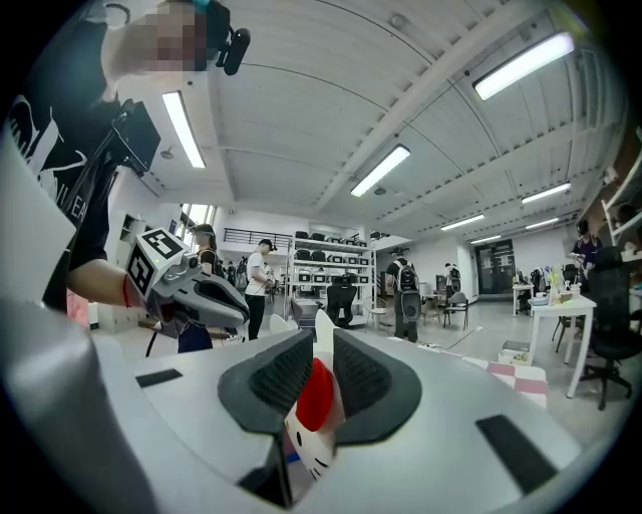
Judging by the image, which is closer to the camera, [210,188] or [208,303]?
[208,303]

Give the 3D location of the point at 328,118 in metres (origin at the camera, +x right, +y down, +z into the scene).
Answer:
(0.072, -1.666, 1.487)

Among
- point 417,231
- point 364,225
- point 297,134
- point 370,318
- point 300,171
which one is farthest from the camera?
point 417,231

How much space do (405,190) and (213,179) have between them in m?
4.01

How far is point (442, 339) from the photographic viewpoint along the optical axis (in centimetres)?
210.2

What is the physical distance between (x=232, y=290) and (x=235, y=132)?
2432mm

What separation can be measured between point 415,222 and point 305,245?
11.896 ft

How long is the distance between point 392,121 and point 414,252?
4.99m

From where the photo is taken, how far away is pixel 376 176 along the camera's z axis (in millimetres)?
1998

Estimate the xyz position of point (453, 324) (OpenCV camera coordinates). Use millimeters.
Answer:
(3087, 1642, 2713)

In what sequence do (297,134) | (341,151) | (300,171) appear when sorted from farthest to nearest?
(300,171) > (341,151) > (297,134)

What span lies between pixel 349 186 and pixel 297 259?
71.76 inches

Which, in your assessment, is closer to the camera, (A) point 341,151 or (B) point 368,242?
(A) point 341,151

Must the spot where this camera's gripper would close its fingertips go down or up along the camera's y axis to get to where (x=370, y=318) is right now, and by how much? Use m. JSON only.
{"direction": "down", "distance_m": 1.545}

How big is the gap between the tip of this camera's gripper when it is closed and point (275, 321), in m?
0.17

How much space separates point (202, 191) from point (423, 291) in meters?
7.21

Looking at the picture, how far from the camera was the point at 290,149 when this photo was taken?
1.99 meters

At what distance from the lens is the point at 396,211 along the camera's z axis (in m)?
3.77

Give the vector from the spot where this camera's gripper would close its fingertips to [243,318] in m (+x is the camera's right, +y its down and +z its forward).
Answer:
(-0.102, 0.034, 0.079)

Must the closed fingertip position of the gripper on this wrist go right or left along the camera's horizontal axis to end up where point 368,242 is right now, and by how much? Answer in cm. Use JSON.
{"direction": "right", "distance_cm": 125.0}

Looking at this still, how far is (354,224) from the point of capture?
4165 mm

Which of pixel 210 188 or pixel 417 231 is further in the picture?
pixel 417 231

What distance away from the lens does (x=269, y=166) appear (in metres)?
2.32

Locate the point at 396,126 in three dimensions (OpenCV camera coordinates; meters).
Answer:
(0.856, -1.479, 1.336)

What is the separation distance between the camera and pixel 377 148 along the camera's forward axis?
1887 mm

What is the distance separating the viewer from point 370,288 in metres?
3.64

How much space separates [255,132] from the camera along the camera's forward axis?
162.4 cm
